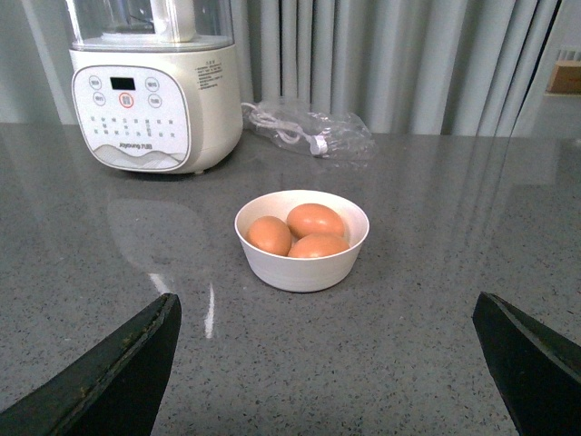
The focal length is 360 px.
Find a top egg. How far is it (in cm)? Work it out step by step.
Location: (310, 218)
Endpoints: (287, 221), (341, 219)
Size in the image = sqrt((341 - 287)^2 + (221 - 219)^2) = 54 px
Physical size ≈ 5.2 cm
Distance from the camera = focal length * physical size / size in the image = 360 * 5.2 / 54 = 34.7 cm
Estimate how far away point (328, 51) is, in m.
0.639
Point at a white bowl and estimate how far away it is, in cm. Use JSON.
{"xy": [291, 274], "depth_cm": 28.7}
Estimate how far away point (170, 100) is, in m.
0.431
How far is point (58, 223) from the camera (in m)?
0.403
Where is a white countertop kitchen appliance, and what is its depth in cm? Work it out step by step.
Location: (156, 93)
Endpoints: (72, 86), (238, 86)
Size in the image = 238 - 72 = 166 px
Physical size ≈ 21.1 cm
Distance from the camera = focal length * physical size / size in the image = 360 * 21.1 / 166 = 45.8 cm
